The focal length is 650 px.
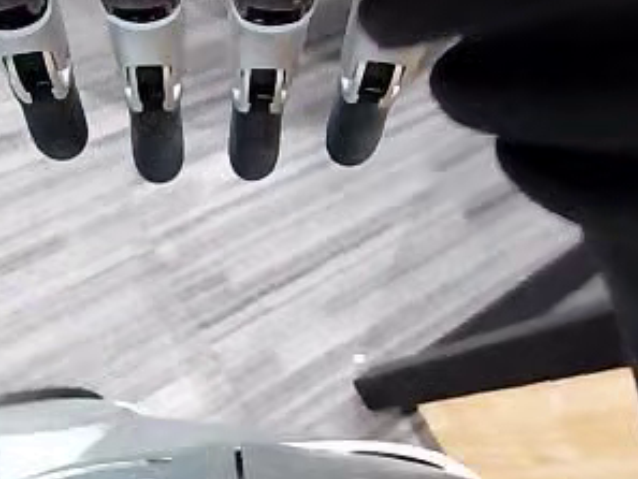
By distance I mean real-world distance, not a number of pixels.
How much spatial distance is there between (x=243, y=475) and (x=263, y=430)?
0.547 meters

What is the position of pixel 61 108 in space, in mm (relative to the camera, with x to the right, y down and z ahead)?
(-61, -31, 153)

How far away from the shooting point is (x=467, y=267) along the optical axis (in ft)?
2.647

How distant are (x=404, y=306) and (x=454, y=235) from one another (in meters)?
0.116

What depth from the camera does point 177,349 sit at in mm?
625

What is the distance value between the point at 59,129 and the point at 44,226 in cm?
47.7

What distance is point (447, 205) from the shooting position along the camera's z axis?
0.826 meters

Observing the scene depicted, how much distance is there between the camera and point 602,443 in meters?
0.550

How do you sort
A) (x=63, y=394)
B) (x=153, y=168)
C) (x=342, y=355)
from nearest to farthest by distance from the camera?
1. (x=153, y=168)
2. (x=63, y=394)
3. (x=342, y=355)

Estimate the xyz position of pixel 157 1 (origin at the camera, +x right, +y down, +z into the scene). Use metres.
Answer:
(-0.030, -0.044, 0.126)

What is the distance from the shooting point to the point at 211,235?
2.274 feet

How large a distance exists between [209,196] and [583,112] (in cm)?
65.9

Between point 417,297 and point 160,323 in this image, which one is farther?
point 417,297

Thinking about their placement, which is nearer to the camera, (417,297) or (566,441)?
(566,441)

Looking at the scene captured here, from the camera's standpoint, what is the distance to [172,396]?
0.603 meters

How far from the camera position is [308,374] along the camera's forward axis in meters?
0.677

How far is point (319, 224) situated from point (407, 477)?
646mm

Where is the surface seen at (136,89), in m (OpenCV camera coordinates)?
(-0.045, -0.036, 0.160)

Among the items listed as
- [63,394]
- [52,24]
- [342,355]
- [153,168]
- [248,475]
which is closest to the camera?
[248,475]

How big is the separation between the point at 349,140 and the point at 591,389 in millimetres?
434

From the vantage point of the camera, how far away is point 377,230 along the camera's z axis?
77.7cm

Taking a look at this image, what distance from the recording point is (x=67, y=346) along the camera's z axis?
567mm

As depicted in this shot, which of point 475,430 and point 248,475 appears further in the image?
point 475,430
